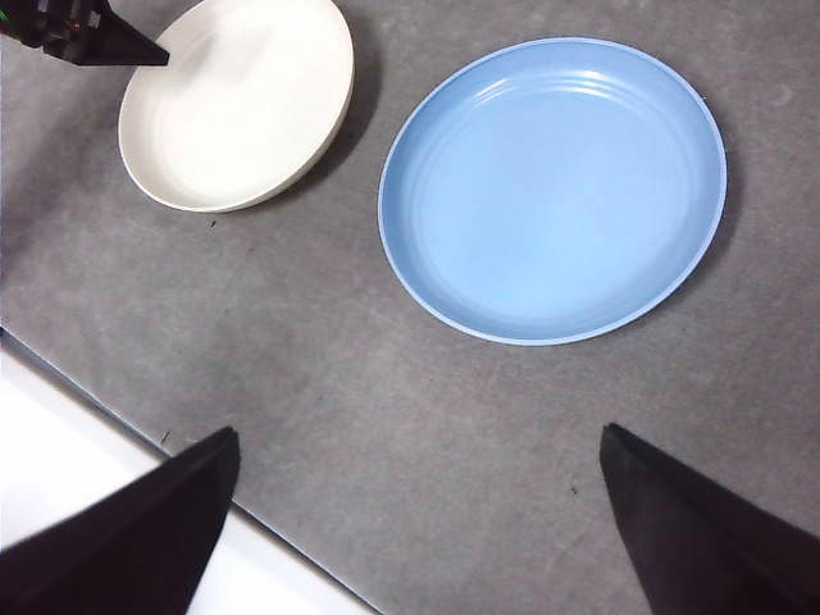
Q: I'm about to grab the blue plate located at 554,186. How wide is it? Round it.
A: ~8in.
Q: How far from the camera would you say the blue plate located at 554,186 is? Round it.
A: ~14in.
